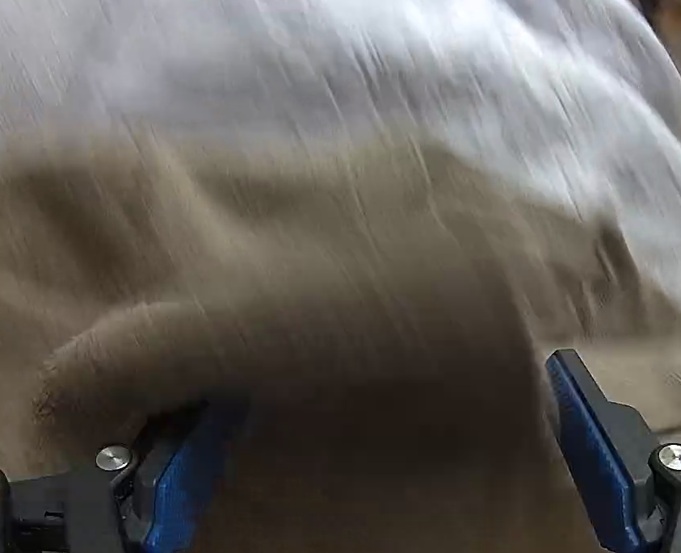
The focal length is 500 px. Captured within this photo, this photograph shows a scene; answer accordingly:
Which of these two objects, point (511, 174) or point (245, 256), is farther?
point (511, 174)

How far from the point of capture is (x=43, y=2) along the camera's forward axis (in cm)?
12.7

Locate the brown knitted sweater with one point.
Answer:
(248,289)

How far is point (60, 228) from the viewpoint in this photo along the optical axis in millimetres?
128

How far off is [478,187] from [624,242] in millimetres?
119

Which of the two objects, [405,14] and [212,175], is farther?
[405,14]

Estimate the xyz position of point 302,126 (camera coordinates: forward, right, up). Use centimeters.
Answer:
(17.2, -1.4, 5.4)

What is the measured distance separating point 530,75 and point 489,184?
0.07 metres

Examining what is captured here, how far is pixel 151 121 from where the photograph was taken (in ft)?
0.48

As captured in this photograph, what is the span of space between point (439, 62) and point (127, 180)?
0.14m

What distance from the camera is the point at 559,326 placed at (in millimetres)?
226

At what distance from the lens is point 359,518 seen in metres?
0.15

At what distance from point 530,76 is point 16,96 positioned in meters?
0.23

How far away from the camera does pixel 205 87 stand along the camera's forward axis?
0.16 m

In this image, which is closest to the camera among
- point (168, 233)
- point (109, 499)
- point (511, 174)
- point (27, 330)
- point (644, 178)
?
point (109, 499)

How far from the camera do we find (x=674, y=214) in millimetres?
304

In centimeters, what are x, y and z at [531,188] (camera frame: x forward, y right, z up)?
(22.2, 9.1, 4.1)

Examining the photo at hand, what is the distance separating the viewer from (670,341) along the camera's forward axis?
10.82 inches
